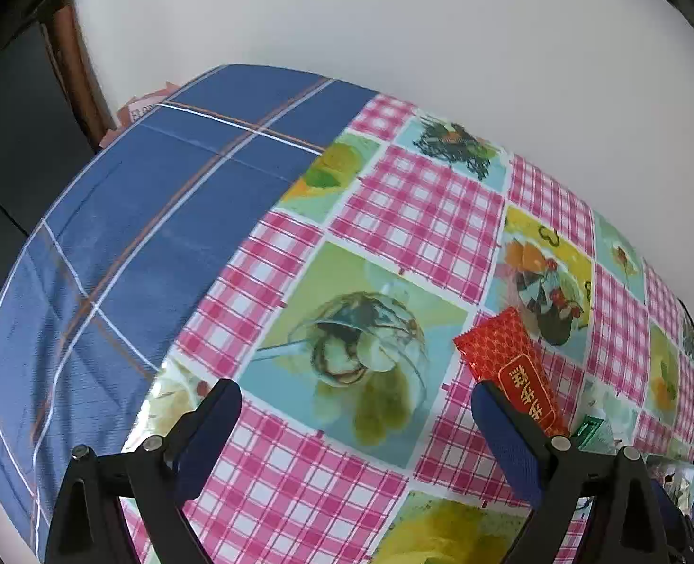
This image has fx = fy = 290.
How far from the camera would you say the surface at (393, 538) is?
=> About 12.4cm from the camera.
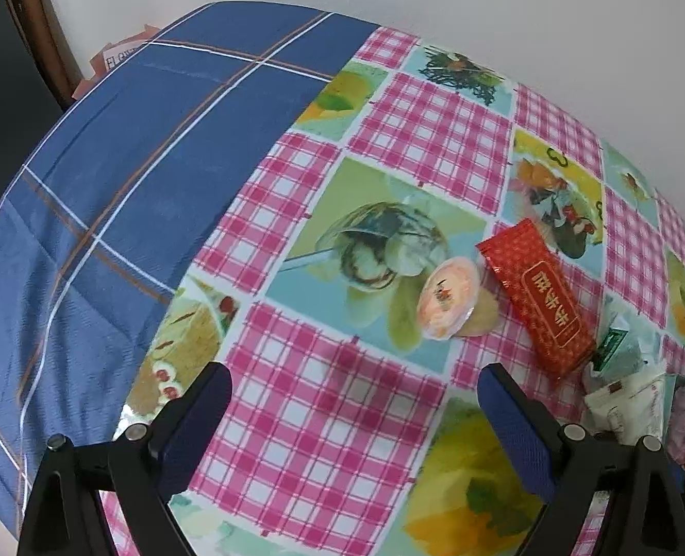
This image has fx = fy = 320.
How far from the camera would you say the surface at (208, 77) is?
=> About 24.6cm from the camera.
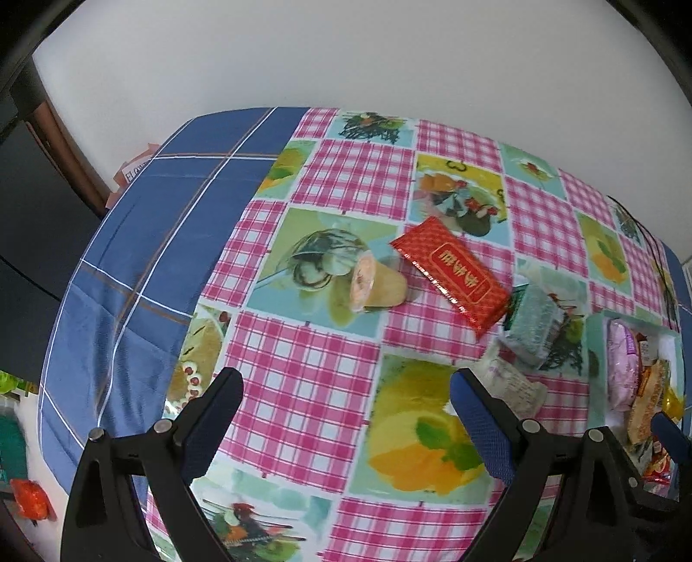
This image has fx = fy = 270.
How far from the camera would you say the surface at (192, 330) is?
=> About 21.5cm from the camera.
